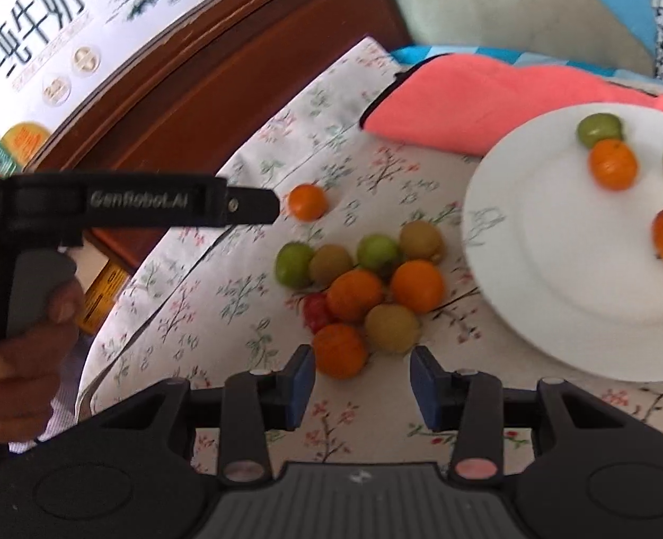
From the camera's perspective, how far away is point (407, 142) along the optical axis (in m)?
0.32

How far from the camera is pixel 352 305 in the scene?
0.22 metres

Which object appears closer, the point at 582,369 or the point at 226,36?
the point at 582,369

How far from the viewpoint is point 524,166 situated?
235 mm

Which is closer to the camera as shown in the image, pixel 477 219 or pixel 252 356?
pixel 477 219

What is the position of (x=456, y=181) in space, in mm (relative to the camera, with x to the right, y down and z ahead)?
(91, -64, 273)

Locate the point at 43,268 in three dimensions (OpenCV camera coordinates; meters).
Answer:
(-0.126, 0.000, 0.139)

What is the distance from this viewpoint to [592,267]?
18.1 cm

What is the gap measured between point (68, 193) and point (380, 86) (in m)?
0.38

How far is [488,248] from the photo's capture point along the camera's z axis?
211 millimetres

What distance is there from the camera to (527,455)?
152 mm

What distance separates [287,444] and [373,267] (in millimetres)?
118

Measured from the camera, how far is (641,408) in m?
0.13

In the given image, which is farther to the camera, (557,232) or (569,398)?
(557,232)

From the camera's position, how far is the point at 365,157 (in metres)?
0.34

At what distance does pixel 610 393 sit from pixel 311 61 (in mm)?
419

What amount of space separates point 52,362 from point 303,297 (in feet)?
0.56

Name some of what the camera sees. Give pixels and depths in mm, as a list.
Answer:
- white plate (625, 330): 152 mm
